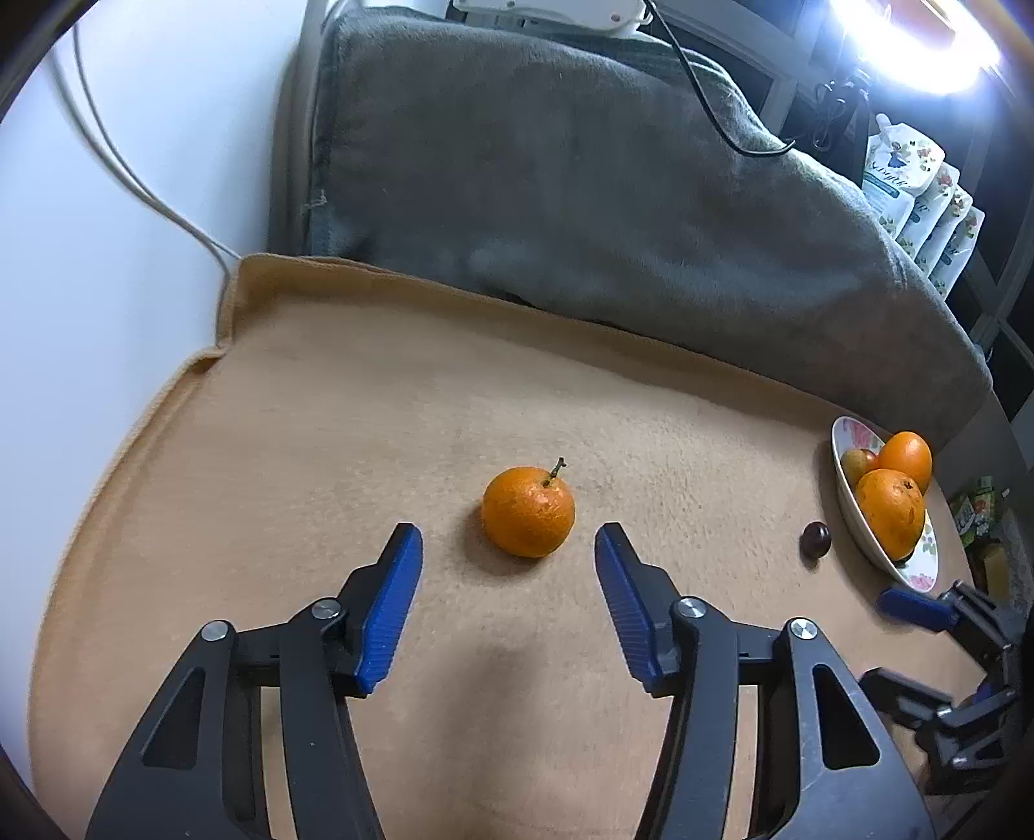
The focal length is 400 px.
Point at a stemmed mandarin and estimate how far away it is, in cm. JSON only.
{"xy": [528, 511], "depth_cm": 13.7}
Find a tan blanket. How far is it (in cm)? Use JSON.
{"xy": [324, 453], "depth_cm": 15.8}
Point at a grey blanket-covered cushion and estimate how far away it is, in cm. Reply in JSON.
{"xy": [582, 181], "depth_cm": 19.0}
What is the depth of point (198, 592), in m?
0.10
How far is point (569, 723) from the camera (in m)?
0.11
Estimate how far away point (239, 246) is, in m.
0.18
